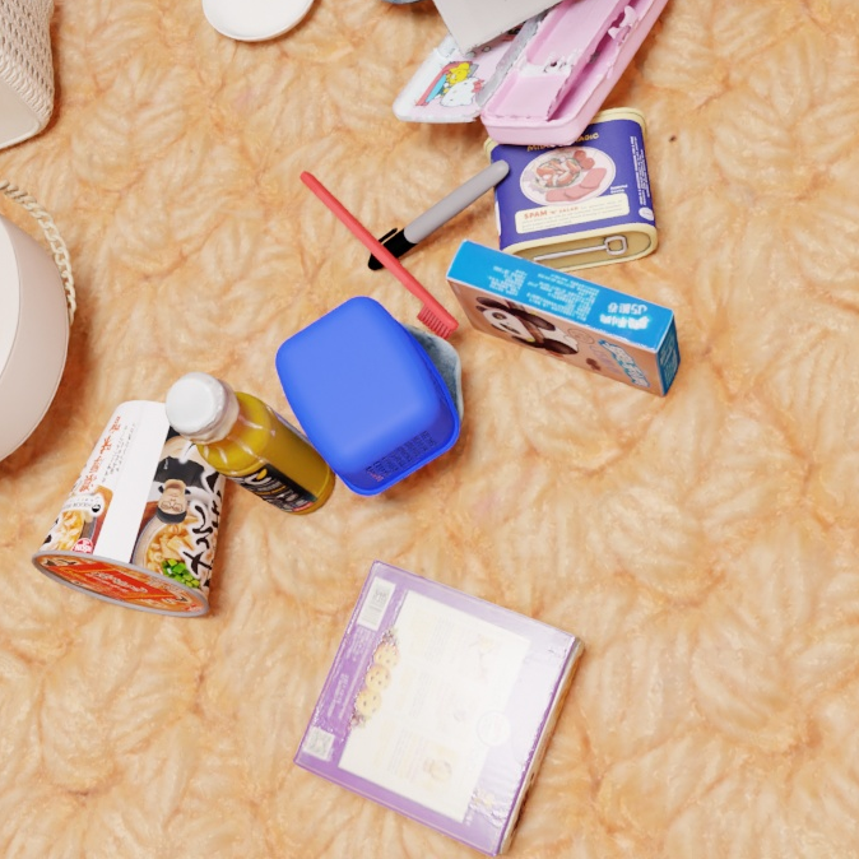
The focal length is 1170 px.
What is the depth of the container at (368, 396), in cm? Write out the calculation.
Opposite edges: (320, 317), (418, 470)
True span: about 11.9 cm
Apparent span = sqrt((418 - 320)^2 + (470 - 317)^2) = 182 px
Distance = focal length * true span / apparent span = 1170 * 11.9 / 182 = 76.5 cm
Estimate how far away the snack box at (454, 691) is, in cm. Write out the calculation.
Opposite edges: (486, 600), (402, 815)
True span: about 14.9 cm
Apparent span = sqrt((486 - 402)^2 + (815 - 600)^2) = 231 px
Distance = focal length * true span / apparent span = 1170 * 14.9 / 231 = 75.5 cm
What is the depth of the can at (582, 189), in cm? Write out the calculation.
Opposite edges: (494, 202), (650, 182)
True span: about 11.2 cm
Apparent span = sqrt((650 - 494)^2 + (202 - 182)^2) = 157 px
Distance = focal length * true span / apparent span = 1170 * 11.2 / 157 = 83.5 cm
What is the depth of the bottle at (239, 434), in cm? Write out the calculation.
Opposite edges: (173, 383), (322, 505)
True span: about 12.6 cm
Apparent span = sqrt((322 - 173)^2 + (505 - 383)^2) = 193 px
Distance = focal length * true span / apparent span = 1170 * 12.6 / 193 = 76.4 cm
